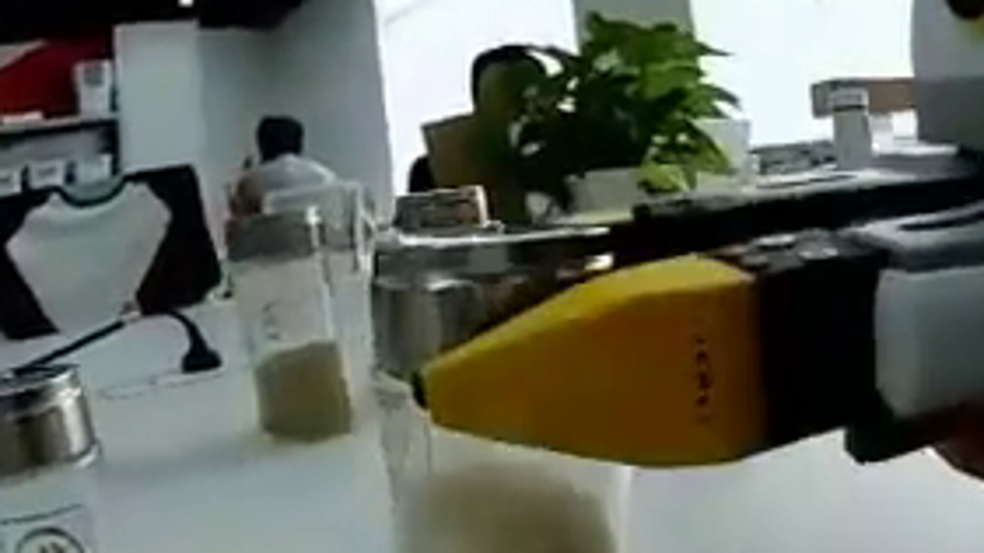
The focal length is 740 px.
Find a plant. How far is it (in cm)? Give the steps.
Pixel: (625, 99)
Edge pixels: (519, 102), (696, 124)
Apparent size = √((696 - 519)² + (124 - 102)²) = 178 px
Actual size ≈ 26.3 cm
Distance from the camera = focal length × actual size / apparent size = 740 × 26.3 / 178 = 109.3 cm
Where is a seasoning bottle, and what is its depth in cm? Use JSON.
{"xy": [19, 425], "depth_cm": 15.0}
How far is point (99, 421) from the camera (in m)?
0.454
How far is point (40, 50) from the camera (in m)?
4.298
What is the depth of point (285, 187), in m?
2.818
